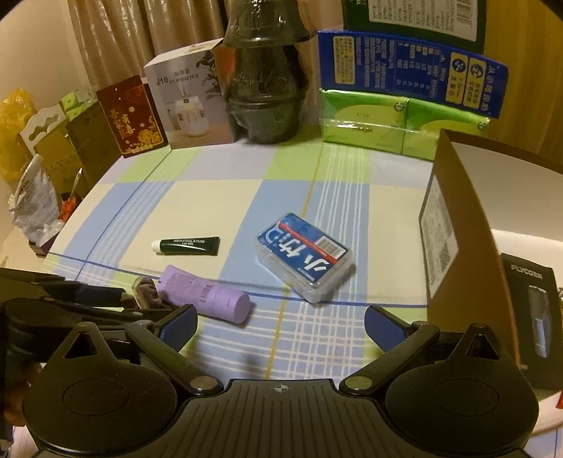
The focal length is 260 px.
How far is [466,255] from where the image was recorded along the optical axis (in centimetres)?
13.6

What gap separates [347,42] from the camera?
261 millimetres

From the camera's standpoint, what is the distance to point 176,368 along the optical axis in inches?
2.46

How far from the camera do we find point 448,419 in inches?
1.52

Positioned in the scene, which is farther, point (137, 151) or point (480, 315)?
point (137, 151)

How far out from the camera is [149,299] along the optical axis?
0.656 feet

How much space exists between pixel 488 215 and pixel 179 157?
0.473 meters

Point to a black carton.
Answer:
(531,316)

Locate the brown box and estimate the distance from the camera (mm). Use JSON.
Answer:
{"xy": [457, 239], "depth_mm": 152}

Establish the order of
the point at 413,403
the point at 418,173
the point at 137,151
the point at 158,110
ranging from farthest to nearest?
1. the point at 137,151
2. the point at 158,110
3. the point at 418,173
4. the point at 413,403

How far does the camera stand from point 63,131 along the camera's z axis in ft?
2.222

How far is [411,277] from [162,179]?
1.235ft

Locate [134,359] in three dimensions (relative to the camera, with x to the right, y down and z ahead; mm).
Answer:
(-48, 39, 75)

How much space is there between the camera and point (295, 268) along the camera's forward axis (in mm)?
217

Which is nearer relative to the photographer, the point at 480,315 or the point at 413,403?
the point at 413,403

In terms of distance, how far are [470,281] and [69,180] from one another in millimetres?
1225

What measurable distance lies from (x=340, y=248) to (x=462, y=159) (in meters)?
0.152

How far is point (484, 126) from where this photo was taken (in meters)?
0.255

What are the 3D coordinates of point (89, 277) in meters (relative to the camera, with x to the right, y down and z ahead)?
(-0.242, 0.042, 0.276)
